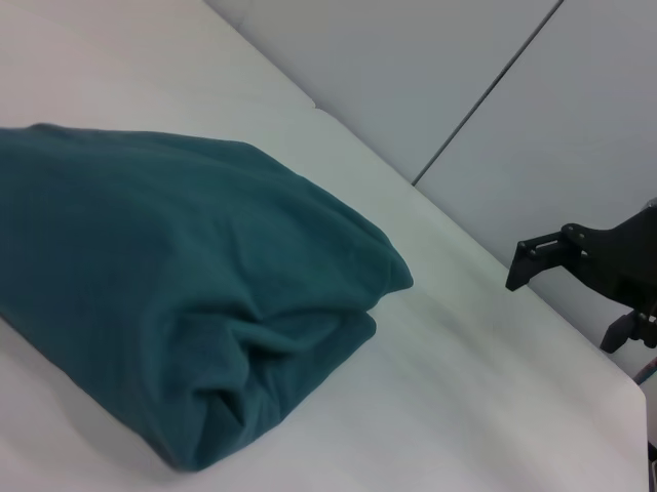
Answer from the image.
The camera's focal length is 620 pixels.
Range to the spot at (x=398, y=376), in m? The spot at (x=398, y=376) sits about 0.45 metres away.
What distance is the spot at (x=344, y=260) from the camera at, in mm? The camera is 412 millimetres from the spot at (x=344, y=260).
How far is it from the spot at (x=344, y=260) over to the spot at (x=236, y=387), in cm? approx 15 centimetres
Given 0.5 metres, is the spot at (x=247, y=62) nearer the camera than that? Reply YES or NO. NO
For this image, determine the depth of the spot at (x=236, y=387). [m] Somewhere near 0.28 metres.
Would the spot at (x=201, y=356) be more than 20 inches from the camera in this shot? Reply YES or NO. NO
